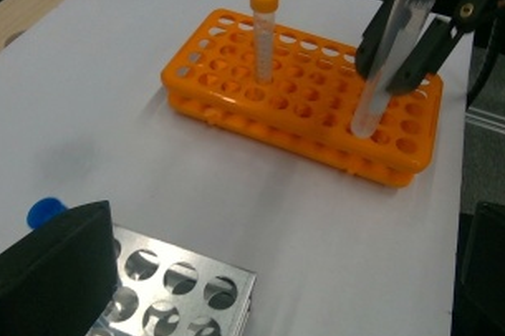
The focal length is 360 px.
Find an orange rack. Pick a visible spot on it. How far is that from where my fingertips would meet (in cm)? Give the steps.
Where the fingertips would meet: pixel (287, 212), depth ≈ 11.4 cm
Orange rack: pixel (292, 113), depth ≈ 30.5 cm
Ahead = object depth − fingertip depth = 30.5 − 11.4 = 19.1 cm
Right of the fingertips ≈ 2.0 cm
Down from the fingertips ≈ -7.2 cm
Straight-line distance = √(ahead² + right² + down²) = √(19.1² + 2.0² + (-7.2)²) = 20.5 cm
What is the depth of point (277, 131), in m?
0.33
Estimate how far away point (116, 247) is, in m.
0.21
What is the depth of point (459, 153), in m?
0.35
